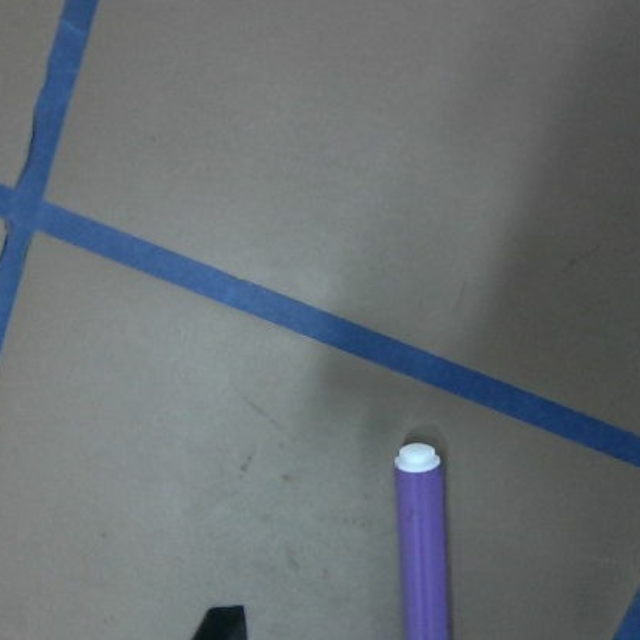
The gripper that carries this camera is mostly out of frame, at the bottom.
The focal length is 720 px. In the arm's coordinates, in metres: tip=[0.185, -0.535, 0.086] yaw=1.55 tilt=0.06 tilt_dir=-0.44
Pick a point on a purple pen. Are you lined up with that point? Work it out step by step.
Purple pen: at (418, 462)
Where the gripper would land: (450, 486)
Gap right in the picture ≈ -0.010 m
Gap up in the picture ≈ 0.012 m
Picture right, in the arm's axes = (cos(yaw), sin(yaw)) = (cos(1.55), sin(1.55)) = (0.021, 1.000)
Picture up, in the arm's axes = (-sin(yaw), cos(yaw)) = (-1.000, 0.021)
Move = gap right * picture right + gap up * picture up = -0.010 * (0.021, 1.000) + 0.012 * (-1.000, 0.021) = (-0.012, -0.010) m
Goal = tip + move = (0.185, -0.535) + (-0.012, -0.010) = (0.173, -0.545) m
Distance to move = sqrt((-0.012)^2 + (-0.010)^2) = 0.016 m
Lined up (within 0.02 m)? 0.016 < 0.02, so yes
